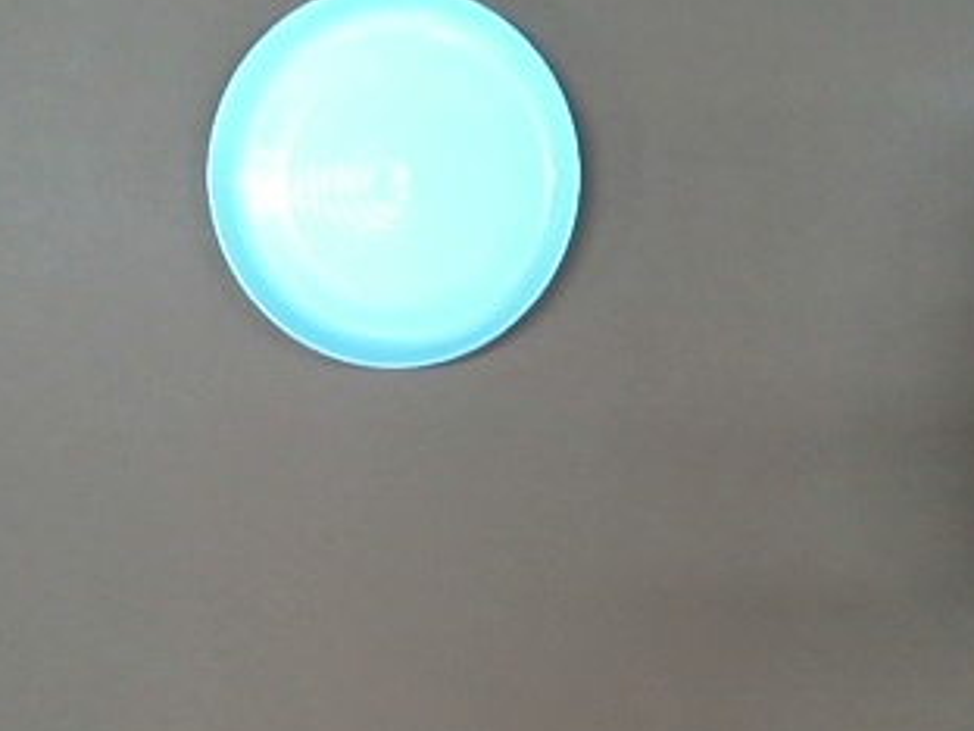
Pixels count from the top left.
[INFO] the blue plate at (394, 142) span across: 18.5cm.
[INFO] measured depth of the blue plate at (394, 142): 60.4cm.
